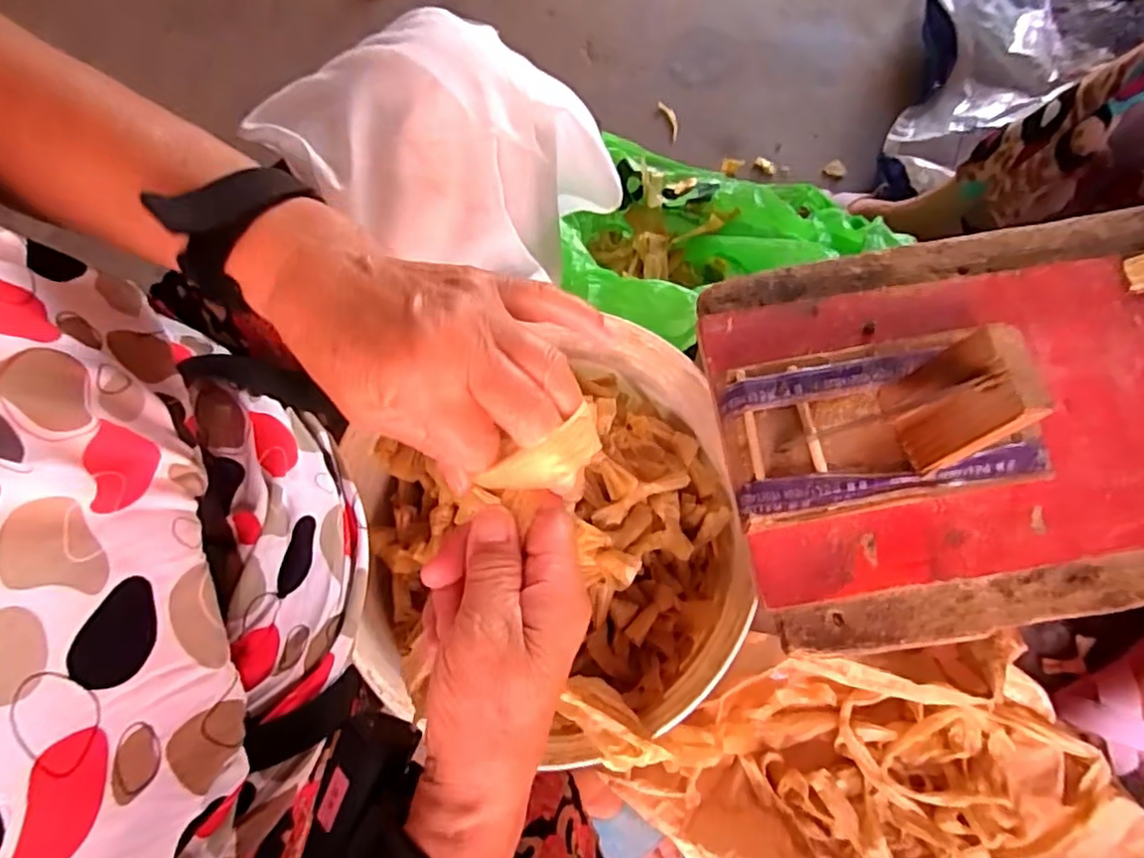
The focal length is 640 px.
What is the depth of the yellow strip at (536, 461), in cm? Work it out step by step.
Opposite edges: (480, 487), (595, 406)
Physical span ≈ 6.0 cm
Apparent span = √((595 - 480)² + (487 - 406)²) = 141 px
Depth = focal length · physical span / apparent span = 640 · 6.0 / 141 = 27.2 cm
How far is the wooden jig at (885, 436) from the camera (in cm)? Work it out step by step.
Opposite edges: (726, 450), (1048, 392)
Physical span ≈ 15.7 cm
Apparent span = √((1048 - 726)² + (450 - 392)²) = 327 px
Depth = focal length · physical span / apparent span = 640 · 15.7 / 327 = 30.7 cm
